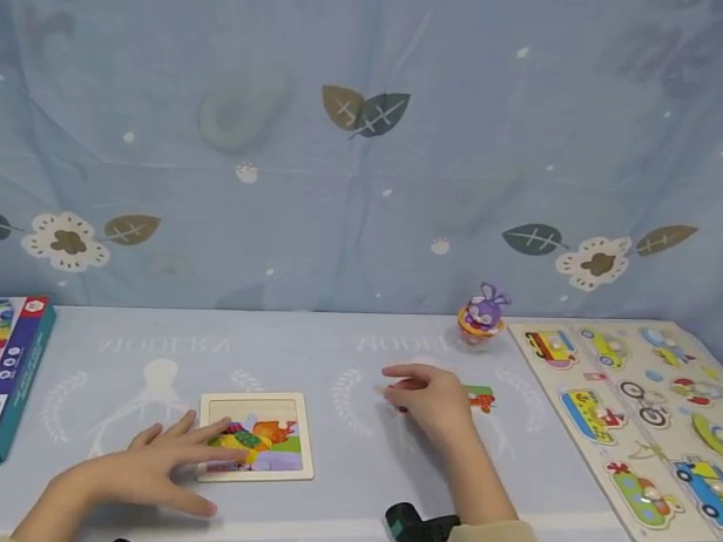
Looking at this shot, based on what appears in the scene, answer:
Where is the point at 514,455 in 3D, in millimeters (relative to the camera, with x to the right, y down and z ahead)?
(151, 206, 580)

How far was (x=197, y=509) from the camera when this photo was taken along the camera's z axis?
423mm

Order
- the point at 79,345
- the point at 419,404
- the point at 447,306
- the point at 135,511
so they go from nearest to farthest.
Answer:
the point at 135,511 → the point at 419,404 → the point at 79,345 → the point at 447,306

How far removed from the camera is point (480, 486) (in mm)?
464

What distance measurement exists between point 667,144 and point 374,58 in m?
0.322

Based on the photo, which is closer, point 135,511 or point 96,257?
point 135,511

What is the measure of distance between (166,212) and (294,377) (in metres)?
0.249

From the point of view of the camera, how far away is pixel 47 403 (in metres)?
0.528

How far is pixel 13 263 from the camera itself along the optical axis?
0.593 metres

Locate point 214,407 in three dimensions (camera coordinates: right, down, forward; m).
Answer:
(-0.153, 0.159, 0.559)

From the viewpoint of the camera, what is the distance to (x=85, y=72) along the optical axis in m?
0.473

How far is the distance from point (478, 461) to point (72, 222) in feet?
1.599

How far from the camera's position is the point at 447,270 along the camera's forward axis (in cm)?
70.2

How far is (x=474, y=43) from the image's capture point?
52.4 centimetres

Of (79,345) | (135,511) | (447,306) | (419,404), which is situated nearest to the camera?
(135,511)

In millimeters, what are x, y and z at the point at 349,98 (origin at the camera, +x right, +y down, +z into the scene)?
(-12, -180, 531)

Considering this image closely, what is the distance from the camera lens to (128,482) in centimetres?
40.1

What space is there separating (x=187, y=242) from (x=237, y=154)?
13.9cm

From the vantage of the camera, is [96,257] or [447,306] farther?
[447,306]

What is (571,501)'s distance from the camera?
54.8 centimetres

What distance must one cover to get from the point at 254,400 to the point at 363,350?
15.6cm

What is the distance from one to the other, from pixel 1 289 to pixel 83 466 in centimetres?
34.0

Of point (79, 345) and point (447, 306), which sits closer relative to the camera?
point (79, 345)
